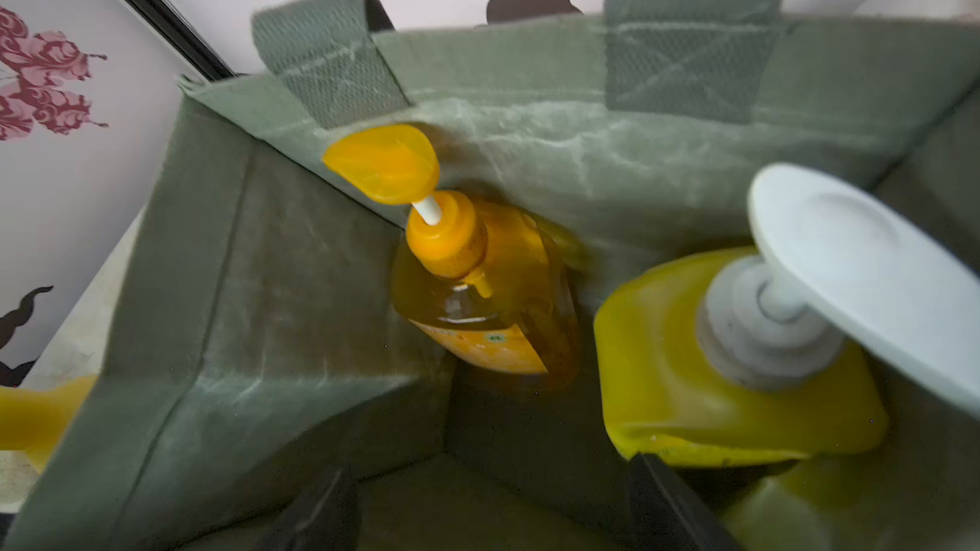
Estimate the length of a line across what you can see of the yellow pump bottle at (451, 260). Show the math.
Real span ≈ 7.7 cm
Opposite edges: (407, 319), (496, 203)
Apparent span = √((496 - 407)² + (319 - 203)²) = 146 px
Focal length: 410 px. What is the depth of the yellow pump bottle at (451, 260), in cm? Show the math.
Depth = focal length · real span / apparent span = 410 · 7.7 / 146 = 21.6 cm
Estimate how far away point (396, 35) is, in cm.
12.7
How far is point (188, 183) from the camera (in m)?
0.160
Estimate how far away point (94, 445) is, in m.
0.153
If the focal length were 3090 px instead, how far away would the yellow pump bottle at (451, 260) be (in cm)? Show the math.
Depth = focal length · real span / apparent span = 3090 · 7.7 / 146 = 163.0 cm
